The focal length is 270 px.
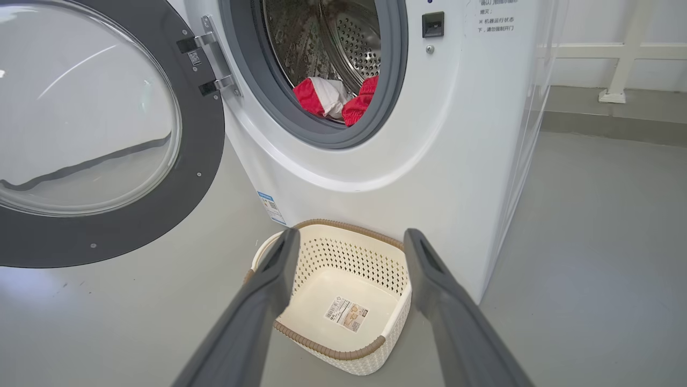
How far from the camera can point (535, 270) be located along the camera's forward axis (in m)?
0.554

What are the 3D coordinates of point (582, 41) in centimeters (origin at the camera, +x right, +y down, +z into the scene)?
(85.1, -61.4, 88.1)

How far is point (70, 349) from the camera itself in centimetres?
64.1

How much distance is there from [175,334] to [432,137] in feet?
2.296

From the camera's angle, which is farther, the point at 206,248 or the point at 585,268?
the point at 206,248

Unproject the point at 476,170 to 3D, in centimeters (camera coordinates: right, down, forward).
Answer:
(16.4, -5.5, 32.1)

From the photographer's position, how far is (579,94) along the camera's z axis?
0.946 meters

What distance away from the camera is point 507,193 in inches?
13.35

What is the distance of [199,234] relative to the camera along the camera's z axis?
0.913 m

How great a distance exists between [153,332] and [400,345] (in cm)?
58.8

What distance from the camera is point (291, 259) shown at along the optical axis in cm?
9.5

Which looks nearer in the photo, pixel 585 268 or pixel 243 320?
pixel 243 320

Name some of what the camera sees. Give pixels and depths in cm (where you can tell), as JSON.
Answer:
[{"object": "open door", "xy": [107, 236], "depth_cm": 45.7}, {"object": "basket", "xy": [343, 352]}]

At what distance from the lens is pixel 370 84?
1.482 feet

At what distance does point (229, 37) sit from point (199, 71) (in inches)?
3.30

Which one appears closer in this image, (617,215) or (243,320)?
(243,320)

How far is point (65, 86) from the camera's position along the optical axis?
1.246 ft

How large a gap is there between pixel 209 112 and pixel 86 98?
0.606 feet
